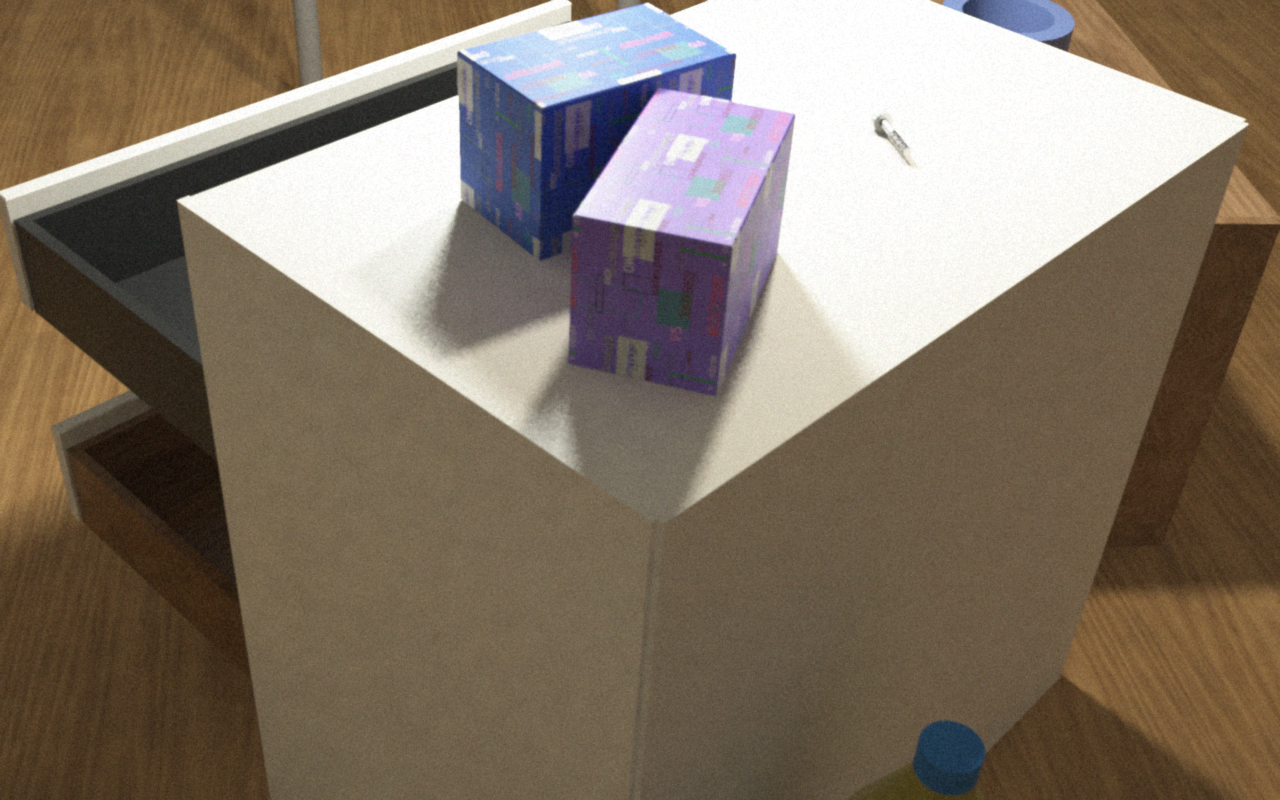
nearest to cam (the bolt @ x=885, y=124|the spot at pixel x=163, y=498) ... the bolt @ x=885, y=124
the box @ x=568, y=112 depth value ... 0.639 meters
the spot at pixel x=426, y=339 to the bolt @ x=885, y=124 straight line ... 0.305 meters
est. distance the box @ x=568, y=112 to the spot at pixel x=1053, y=696 ... 0.673 meters
the spot at pixel x=426, y=339 distance from viewpoint ... 0.623 meters
